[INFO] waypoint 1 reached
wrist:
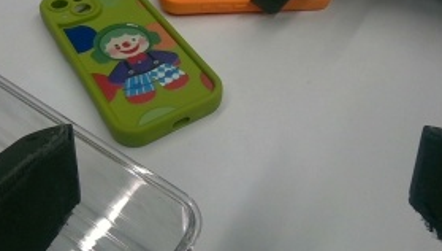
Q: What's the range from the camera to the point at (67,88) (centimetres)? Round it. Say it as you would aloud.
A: twenty-two centimetres
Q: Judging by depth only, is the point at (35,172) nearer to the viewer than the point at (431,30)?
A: yes
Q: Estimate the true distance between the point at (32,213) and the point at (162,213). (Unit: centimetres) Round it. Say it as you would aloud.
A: eleven centimetres
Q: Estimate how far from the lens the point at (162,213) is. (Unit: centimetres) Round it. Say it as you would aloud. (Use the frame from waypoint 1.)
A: eighteen centimetres
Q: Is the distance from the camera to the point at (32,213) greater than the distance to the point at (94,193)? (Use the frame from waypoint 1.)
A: no
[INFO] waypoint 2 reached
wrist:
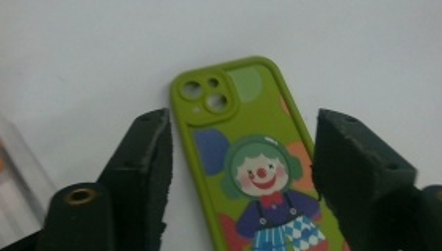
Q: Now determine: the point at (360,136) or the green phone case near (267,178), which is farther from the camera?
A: the green phone case near (267,178)
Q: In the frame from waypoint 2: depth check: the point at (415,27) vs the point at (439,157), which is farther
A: the point at (415,27)
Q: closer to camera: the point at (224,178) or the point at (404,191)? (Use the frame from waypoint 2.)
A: the point at (404,191)
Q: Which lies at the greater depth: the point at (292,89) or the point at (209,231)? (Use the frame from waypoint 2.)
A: the point at (292,89)
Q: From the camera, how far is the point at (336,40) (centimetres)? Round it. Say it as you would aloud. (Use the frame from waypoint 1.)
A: twenty-eight centimetres
